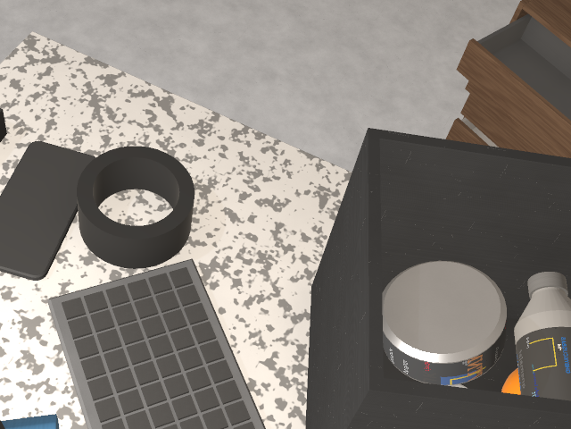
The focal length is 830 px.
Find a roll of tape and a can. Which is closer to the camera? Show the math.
Roll of tape: pixel (135, 176), depth ~ 78.2 cm
Can: pixel (443, 323), depth ~ 54.6 cm
Compare the depths: 54.6 < 78.2
Answer: can
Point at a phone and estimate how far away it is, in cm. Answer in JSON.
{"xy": [38, 208], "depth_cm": 75.8}
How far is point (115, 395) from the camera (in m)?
0.66
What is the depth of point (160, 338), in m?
0.69
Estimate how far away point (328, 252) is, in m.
0.69
